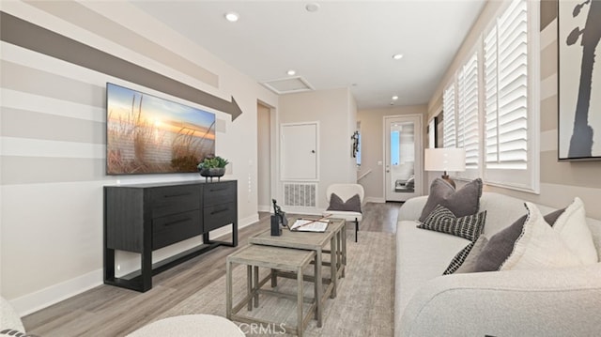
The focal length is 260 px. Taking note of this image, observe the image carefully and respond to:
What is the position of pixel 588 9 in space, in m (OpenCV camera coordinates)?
(1.30, -0.72, 1.17)

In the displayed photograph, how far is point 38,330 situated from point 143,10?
2.80 metres

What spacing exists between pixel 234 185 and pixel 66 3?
88.4 inches

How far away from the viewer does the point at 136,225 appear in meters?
2.16

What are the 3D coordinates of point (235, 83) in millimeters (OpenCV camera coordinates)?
(-1055, -1382, 4188)

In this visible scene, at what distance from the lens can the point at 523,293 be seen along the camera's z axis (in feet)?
2.25

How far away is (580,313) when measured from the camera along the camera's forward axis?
0.65 meters

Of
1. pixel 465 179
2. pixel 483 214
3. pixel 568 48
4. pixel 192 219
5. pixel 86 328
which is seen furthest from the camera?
pixel 465 179

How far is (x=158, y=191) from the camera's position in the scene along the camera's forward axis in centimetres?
229

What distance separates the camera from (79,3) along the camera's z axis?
209 cm

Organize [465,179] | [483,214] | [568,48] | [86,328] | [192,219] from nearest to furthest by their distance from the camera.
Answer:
[568,48] < [86,328] < [483,214] < [192,219] < [465,179]

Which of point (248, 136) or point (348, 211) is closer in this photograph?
point (348, 211)

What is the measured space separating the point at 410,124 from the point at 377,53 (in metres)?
3.86

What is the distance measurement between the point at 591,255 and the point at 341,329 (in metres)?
1.25

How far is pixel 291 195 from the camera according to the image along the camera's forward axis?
566cm

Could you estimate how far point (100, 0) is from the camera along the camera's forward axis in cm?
223

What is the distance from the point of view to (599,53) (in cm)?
110

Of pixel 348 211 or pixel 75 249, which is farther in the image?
pixel 348 211

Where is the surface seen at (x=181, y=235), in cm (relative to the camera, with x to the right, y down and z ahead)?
(-116, 65, 253)

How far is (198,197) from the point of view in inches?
109

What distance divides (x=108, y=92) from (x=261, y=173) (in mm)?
3919

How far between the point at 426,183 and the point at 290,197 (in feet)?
12.1

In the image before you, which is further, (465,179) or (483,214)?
(465,179)
